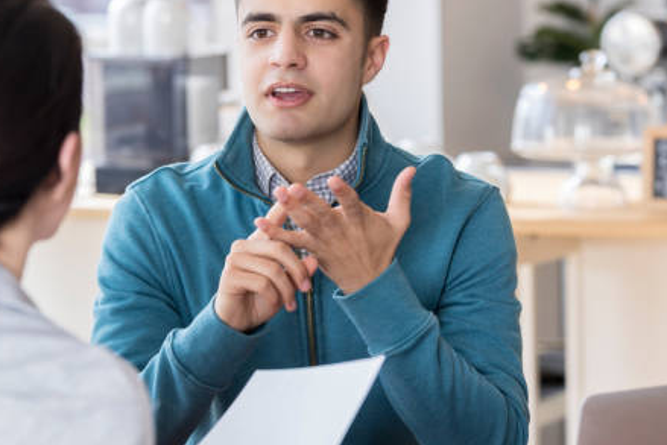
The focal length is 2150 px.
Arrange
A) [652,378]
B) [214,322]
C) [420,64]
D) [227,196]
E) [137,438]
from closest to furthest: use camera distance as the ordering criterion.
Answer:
1. [137,438]
2. [214,322]
3. [227,196]
4. [652,378]
5. [420,64]

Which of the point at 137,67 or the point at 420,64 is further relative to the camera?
the point at 420,64

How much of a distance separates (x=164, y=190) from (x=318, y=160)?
0.18 metres

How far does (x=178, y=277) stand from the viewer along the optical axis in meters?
2.39

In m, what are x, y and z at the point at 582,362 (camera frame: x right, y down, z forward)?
(0.49, 0.28, 4.26)

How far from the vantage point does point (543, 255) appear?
165 inches

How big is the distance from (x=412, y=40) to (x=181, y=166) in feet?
14.7

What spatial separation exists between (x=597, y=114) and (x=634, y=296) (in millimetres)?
480

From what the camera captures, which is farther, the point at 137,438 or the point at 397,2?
the point at 397,2

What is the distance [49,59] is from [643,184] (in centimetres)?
309

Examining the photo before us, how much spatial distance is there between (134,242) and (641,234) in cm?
182

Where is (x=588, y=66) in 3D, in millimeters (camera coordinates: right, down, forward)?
(542, -333, 4589)

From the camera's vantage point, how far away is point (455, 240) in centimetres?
236

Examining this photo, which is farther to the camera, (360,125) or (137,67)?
(137,67)

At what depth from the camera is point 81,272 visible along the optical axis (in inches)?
183

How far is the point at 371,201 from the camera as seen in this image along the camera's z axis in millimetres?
2463

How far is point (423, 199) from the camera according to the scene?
2413 mm

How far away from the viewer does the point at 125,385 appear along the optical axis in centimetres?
125

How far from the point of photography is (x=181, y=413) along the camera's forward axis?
6.98ft

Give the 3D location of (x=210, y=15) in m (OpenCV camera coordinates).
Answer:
(-0.39, -0.65, 6.81)

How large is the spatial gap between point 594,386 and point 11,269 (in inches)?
119

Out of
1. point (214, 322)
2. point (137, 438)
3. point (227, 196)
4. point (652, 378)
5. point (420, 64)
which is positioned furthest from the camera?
point (420, 64)

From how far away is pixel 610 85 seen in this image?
447 cm
